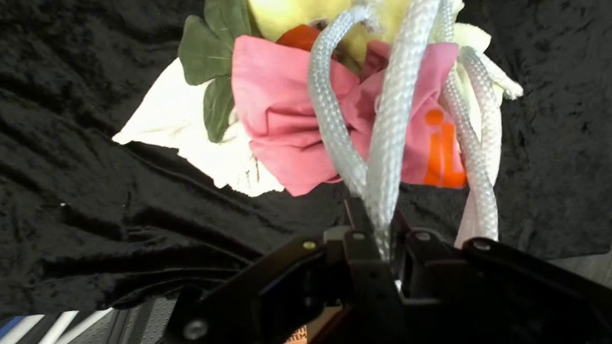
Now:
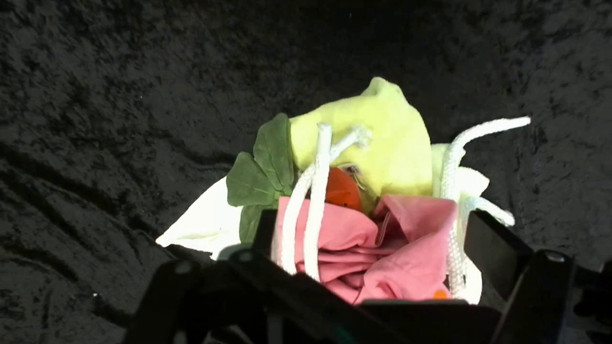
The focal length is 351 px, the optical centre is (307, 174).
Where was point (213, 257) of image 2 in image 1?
[181, 154]
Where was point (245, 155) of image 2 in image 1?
[194, 18]
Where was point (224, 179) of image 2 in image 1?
[177, 60]
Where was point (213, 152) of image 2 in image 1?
[160, 27]
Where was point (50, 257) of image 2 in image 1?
[4, 167]
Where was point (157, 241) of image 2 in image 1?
[113, 138]
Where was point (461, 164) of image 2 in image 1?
[458, 20]
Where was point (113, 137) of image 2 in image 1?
[36, 17]
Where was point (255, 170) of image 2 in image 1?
[206, 34]
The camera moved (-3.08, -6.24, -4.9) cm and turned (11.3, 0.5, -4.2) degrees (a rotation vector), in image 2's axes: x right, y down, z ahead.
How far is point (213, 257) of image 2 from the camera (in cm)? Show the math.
Match in image 1: (181, 154)
Lens distortion: small
With the camera's turn undone = (181, 154) rotated by (-11.3, -0.5, 4.2) degrees = (176, 214)
Shift in y = 214 - 257 = -43 px
Pixels from centre = 214 - 174 = 40 px
Depth = (focal length × move down - pixels from centre × move ahead) / shift = (351 × (-6.24) - 40 × (-4.9)) / (-43) = (-2190.24 - (-196)) / (-43) = -1994.24 / (-43) = 46.4 cm
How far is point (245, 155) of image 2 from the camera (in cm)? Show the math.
Match in image 1: (194, 18)
Lens distortion: small
With the camera's turn undone = (194, 18) rotated by (-11.3, -0.5, 4.2) degrees = (207, 88)
Shift in y = 88 - 155 = -67 px
Pixels from centre = 88 - 174 = -86 px
Depth = (focal length × move down - pixels from centre × move ahead) / shift = (351 × (-6.24) - (-86) × (-4.9)) / (-67) = (-2190.24 - 421.4) / (-67) = -2611.64 / (-67) = 39.0 cm
